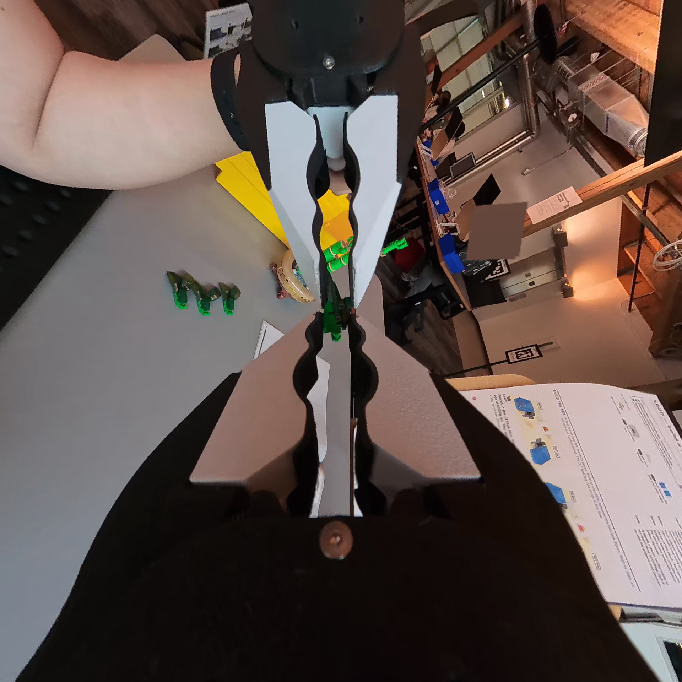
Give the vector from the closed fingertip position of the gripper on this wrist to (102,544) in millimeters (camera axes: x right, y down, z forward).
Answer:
(-43, 51, -100)

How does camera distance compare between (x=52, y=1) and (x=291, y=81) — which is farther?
(x=52, y=1)

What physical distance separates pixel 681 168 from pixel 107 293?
436.1 centimetres

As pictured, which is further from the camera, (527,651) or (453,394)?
(453,394)

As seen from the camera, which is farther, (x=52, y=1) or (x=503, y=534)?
(x=52, y=1)

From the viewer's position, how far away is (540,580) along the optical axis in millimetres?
46

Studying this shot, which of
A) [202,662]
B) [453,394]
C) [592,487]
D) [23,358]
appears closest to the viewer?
[202,662]

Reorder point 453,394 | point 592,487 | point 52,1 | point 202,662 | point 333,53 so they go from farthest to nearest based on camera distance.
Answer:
1. point 52,1
2. point 592,487
3. point 333,53
4. point 453,394
5. point 202,662

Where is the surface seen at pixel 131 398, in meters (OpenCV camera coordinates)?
(-0.218, 0.060, 0.298)

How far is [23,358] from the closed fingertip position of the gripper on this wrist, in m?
0.284

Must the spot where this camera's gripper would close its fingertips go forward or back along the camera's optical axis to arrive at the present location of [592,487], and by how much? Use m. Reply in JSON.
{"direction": "forward", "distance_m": 0.252}

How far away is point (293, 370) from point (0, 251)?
31.3cm

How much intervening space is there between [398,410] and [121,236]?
0.404 metres

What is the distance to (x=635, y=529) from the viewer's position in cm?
37.3

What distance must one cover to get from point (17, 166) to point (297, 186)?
279mm

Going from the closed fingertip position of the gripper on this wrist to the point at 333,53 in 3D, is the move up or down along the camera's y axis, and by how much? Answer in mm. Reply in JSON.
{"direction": "up", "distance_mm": 122}

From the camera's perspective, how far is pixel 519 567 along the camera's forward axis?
0.047 metres

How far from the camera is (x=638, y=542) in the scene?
0.364 meters

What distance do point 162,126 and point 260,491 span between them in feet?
1.032

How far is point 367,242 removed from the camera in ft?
0.467

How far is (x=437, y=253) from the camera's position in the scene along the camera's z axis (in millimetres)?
2423

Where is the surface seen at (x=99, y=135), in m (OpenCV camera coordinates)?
(-0.199, -0.170, 0.236)

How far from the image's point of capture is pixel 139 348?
0.318 m

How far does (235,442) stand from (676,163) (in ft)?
13.965

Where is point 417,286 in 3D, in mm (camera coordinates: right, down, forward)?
(786, -559, 2951)

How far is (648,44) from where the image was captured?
10.771 feet

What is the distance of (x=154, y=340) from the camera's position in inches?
13.11
